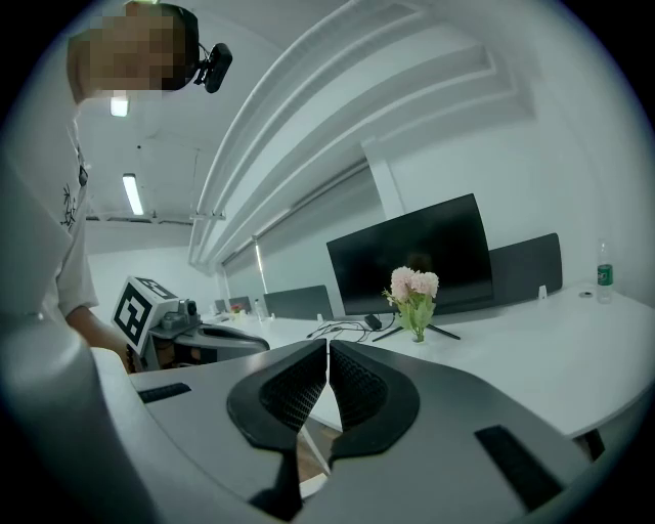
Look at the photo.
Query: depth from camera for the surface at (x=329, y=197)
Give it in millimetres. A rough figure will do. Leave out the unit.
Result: 1221
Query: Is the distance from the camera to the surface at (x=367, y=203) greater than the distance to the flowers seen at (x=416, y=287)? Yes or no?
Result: yes
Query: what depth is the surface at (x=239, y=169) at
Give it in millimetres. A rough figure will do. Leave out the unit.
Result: 1043
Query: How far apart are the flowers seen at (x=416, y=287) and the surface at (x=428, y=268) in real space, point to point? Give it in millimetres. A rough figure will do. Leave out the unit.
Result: 246
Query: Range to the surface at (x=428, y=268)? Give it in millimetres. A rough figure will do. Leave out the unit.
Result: 495
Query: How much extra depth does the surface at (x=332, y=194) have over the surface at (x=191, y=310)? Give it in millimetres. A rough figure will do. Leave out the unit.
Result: 1031
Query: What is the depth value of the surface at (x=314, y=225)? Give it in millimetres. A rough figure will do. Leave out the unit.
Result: 1338
